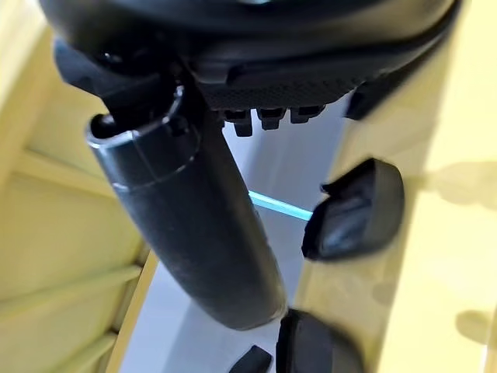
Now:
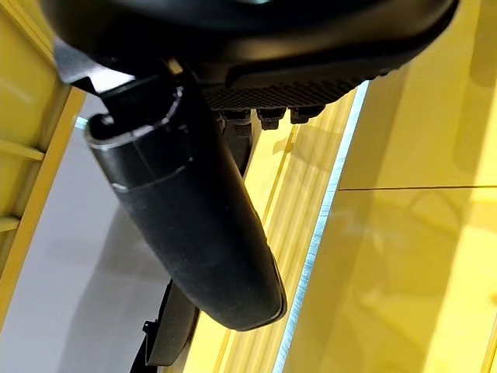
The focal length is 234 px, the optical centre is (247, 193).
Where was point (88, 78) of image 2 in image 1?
on the gripper
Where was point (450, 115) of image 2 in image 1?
out of view
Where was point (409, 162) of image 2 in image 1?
out of view
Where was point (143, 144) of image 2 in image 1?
on the gripper
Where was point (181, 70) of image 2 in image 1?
on the gripper
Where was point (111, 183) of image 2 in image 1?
on the gripper
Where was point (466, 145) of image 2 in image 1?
out of view
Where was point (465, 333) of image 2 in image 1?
out of view
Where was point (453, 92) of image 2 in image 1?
out of view
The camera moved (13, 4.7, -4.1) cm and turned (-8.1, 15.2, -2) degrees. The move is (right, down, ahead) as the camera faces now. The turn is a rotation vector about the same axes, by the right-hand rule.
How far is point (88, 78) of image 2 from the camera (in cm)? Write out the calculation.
Match in image 1: it moves with the camera, so can't triangulate
Depth ≈ 4.9 cm
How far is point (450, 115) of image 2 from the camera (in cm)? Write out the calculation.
Match in image 1: out of view, so can't triangulate
Depth ≈ 47.3 cm
